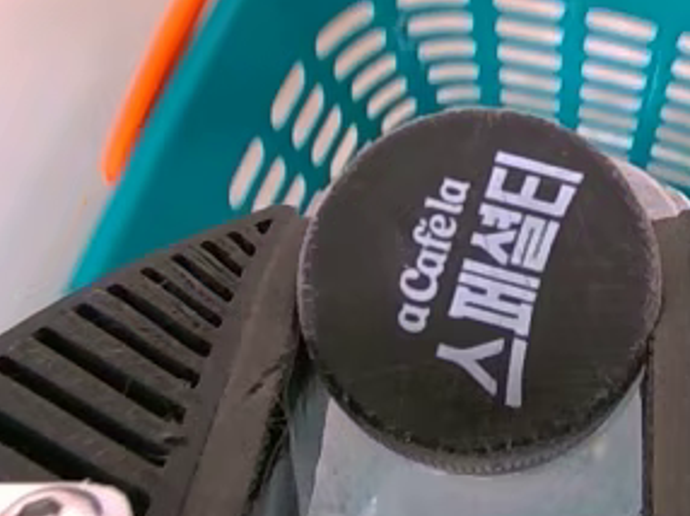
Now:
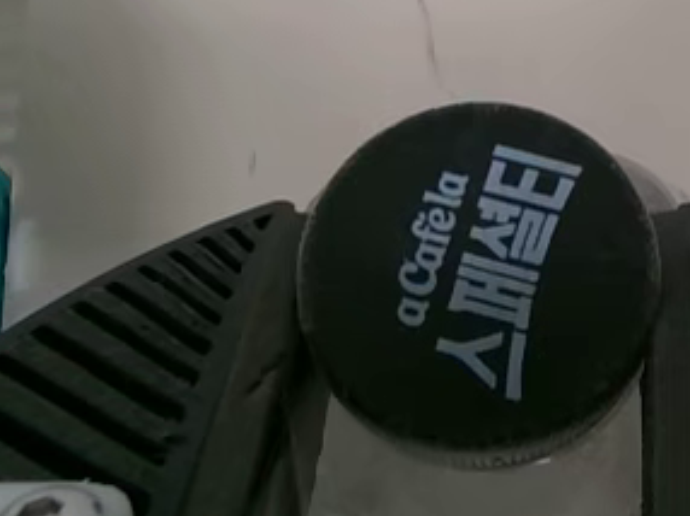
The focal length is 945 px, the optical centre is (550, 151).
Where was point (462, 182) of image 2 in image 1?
moved
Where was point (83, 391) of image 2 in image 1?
on the gripper
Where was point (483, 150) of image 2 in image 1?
moved
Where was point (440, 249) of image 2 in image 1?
moved
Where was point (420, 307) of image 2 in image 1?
moved
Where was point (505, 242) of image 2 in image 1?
moved
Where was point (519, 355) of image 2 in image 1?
moved
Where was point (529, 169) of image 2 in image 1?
moved
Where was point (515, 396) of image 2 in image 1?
moved
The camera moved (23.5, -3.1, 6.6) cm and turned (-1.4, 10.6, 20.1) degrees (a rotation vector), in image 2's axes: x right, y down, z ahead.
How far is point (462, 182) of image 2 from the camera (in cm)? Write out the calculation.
Same point in image 1: it moved, so can't triangulate
Depth ≈ 10.4 cm
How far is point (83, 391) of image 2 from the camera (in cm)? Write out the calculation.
Same point in image 1: it moves with the camera, so can't triangulate
Depth ≈ 8.6 cm
